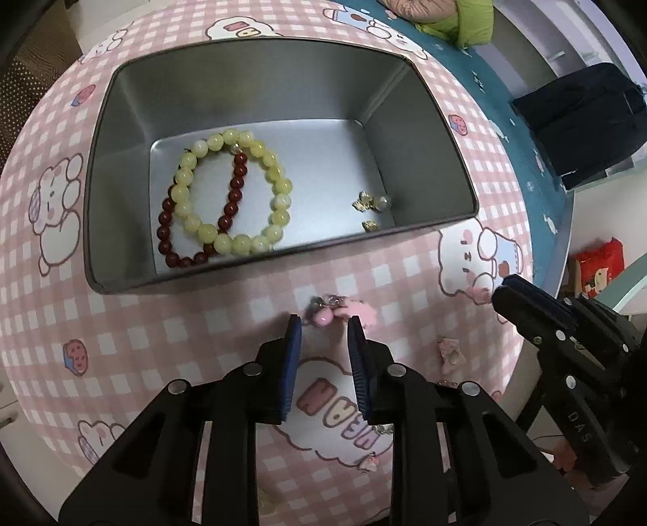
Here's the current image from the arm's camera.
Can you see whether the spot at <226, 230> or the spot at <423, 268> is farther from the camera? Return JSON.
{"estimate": "spot at <423, 268>"}

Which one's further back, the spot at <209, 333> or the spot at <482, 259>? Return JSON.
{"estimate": "spot at <482, 259>"}

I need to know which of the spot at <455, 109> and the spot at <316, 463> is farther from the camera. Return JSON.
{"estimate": "spot at <455, 109>"}

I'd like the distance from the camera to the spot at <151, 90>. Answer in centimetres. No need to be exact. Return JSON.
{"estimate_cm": 7}

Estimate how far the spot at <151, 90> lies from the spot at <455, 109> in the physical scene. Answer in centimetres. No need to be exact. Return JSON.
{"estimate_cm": 27}

